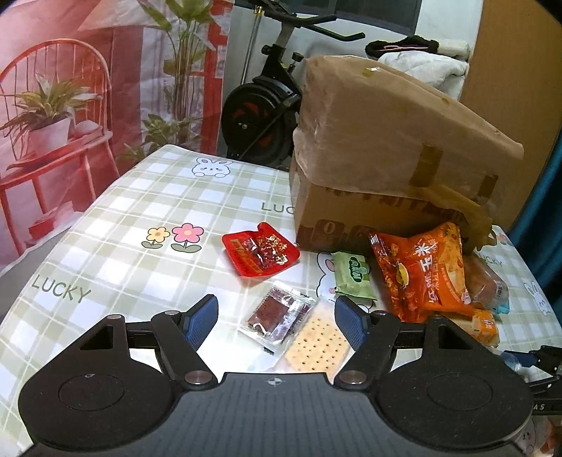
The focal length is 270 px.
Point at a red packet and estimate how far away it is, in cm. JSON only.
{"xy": [262, 253], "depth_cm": 31.6}
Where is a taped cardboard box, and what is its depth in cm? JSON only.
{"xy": [386, 141], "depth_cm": 24.3}
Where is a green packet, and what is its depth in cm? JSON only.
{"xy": [353, 276], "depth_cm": 30.3}
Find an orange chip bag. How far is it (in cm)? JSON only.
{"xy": [422, 271], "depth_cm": 25.8}
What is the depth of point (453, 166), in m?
0.255
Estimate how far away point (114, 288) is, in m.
0.252
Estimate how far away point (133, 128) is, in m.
0.781
